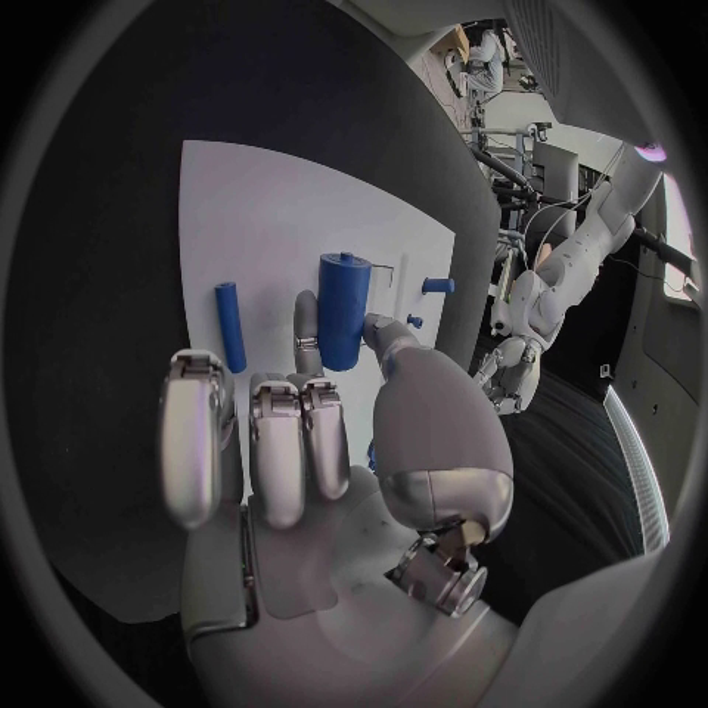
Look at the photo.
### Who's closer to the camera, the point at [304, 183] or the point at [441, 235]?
point at [304, 183]

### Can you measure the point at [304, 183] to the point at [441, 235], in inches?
9.3

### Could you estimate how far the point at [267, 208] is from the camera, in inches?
4.7

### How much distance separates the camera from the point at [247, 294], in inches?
5.1

